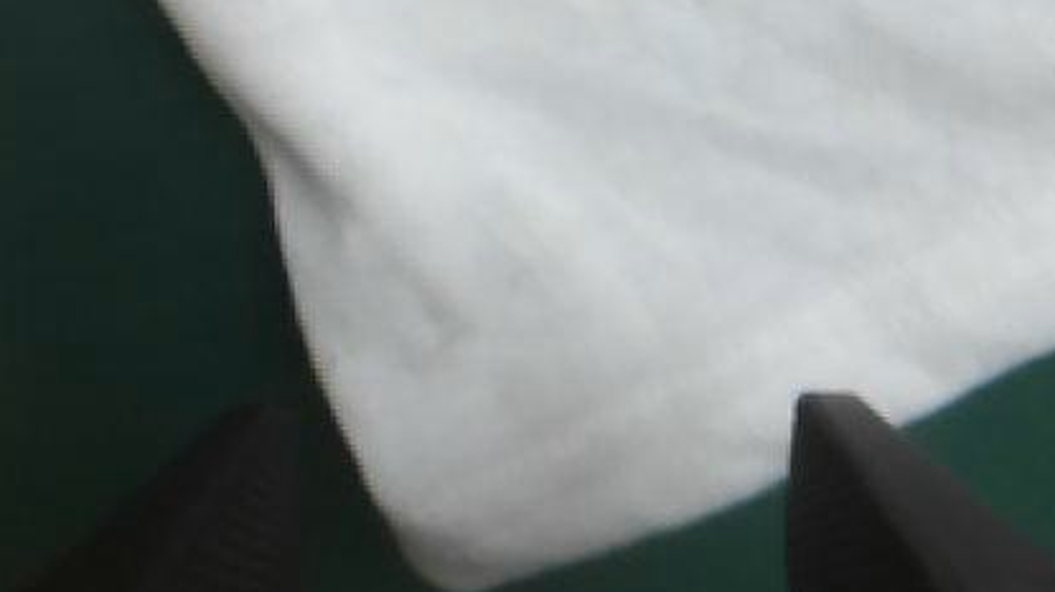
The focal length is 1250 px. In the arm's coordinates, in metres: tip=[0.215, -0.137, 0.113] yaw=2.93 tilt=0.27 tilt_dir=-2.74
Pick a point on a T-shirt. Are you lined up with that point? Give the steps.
T-shirt: pixel (715, 11)
Where the gripper would land: (486, 365)
Gap right in the picture ≈ 0.029 m
Gap up in the picture ≈ 0.041 m
Picture right, in the arm's axes = (cos(yaw), sin(yaw)) = (cos(2.93), sin(2.93)) = (-0.978, 0.210)
Picture up, in the arm's axes = (-sin(yaw), cos(yaw)) = (-0.210, -0.978)
Move = gap right · picture right + gap up · picture up = 0.029 · (-0.978, 0.210) + 0.041 · (-0.210, -0.978) = (-0.037, -0.034) m
Target = tip + move = (0.215, -0.137) + (-0.037, -0.034) = (0.178, -0.171) m
Length of the move = √((-0.037)² + (-0.034)²) = 0.050 m
Lined up (within 0.02 m)? 0.050 ≥ 0.02, so no
